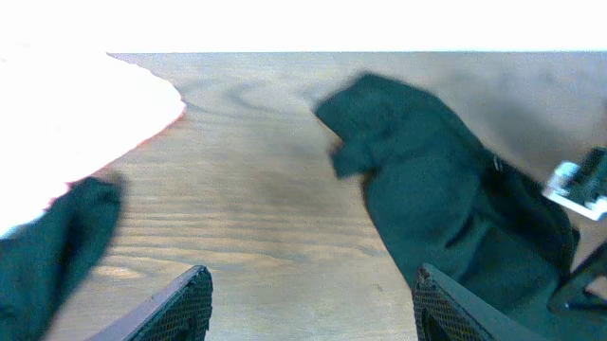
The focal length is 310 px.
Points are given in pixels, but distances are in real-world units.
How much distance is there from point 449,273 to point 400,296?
0.201ft

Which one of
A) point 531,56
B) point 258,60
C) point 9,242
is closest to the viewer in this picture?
point 9,242

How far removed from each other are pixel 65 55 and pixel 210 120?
0.211m

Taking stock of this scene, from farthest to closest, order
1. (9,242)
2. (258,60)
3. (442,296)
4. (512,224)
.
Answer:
(258,60) > (512,224) > (9,242) > (442,296)

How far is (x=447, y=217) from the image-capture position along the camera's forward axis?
1.217 ft

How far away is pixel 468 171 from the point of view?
1.317ft

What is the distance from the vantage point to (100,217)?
1.089ft

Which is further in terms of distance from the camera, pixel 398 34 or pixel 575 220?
pixel 398 34

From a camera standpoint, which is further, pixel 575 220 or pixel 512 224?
pixel 575 220

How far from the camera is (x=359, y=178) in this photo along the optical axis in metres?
0.410

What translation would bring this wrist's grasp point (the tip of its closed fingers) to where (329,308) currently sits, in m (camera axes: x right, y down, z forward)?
(0.026, 0.115, 0.236)

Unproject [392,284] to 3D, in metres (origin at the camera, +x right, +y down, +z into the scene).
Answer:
(0.098, 0.129, 0.349)

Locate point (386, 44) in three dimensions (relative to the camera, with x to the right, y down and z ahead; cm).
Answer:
(13.9, -21.8, 53.0)

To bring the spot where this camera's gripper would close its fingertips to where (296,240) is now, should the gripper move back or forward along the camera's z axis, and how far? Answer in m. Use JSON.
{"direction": "forward", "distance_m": 0.268}

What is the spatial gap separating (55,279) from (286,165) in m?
0.267

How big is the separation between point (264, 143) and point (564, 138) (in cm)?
46.1

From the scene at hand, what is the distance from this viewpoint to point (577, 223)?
1.321 ft

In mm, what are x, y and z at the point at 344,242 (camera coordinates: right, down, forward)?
(46, 86, 367)

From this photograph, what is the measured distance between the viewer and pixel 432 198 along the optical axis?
0.383 meters

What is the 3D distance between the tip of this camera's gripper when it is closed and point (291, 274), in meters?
0.263

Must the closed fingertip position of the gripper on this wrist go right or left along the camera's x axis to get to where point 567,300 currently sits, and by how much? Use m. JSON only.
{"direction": "right", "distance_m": 0.230}

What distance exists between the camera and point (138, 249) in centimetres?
34.3

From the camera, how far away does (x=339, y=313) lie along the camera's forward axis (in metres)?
0.330

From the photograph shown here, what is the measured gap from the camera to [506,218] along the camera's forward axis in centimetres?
36.8

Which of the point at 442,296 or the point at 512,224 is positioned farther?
the point at 512,224

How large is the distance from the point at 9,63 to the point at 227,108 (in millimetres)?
283

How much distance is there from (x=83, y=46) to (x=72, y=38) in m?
0.032
